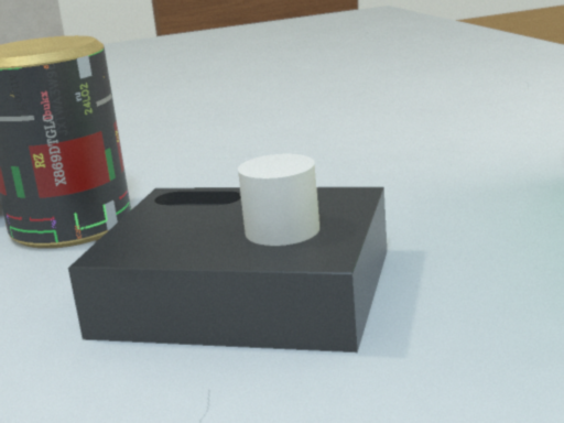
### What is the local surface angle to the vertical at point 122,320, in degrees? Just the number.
0

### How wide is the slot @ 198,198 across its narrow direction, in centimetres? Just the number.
2.1

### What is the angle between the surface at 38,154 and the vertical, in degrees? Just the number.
0

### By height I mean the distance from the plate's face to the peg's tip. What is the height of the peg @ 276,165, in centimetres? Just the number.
3.1

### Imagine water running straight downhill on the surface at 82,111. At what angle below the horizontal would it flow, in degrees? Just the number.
90

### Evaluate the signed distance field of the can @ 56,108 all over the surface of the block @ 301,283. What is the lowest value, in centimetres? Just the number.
4.1

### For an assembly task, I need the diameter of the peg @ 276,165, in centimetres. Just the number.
3.4

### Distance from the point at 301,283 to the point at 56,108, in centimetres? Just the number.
19.0

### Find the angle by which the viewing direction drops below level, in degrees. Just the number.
21

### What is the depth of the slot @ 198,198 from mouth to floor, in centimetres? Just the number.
0.7

